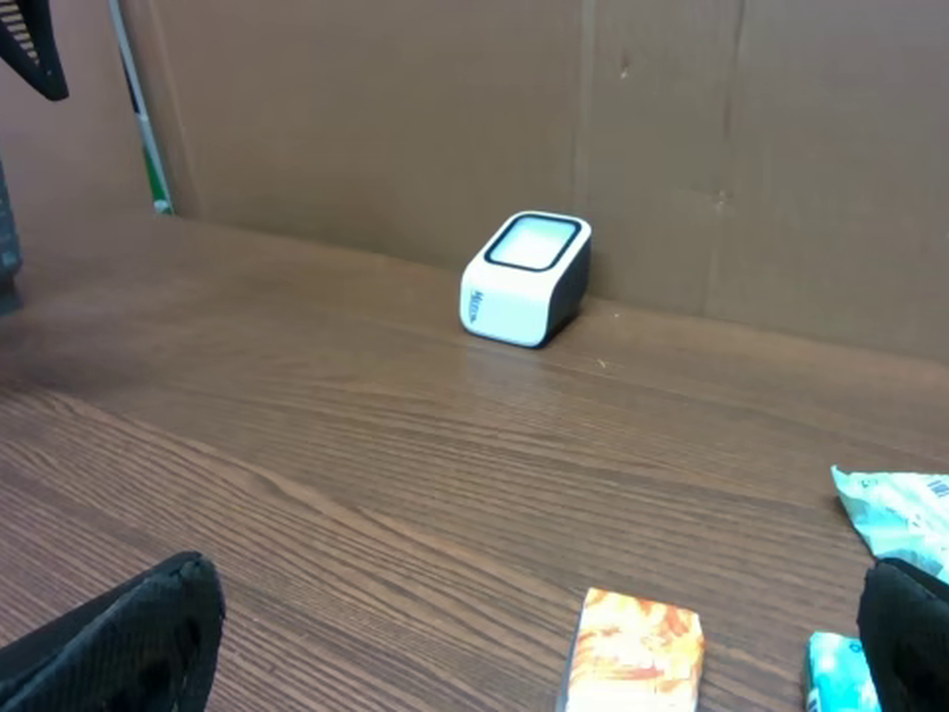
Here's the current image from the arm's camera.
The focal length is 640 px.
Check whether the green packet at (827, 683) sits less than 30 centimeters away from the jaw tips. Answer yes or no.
yes
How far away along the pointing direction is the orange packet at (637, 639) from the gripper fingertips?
approx. 123 millimeters
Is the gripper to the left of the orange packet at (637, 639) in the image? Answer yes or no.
yes
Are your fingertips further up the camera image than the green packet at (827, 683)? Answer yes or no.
yes
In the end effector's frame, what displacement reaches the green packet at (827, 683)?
right 109 millimeters; down 156 millimeters; forward 107 millimeters
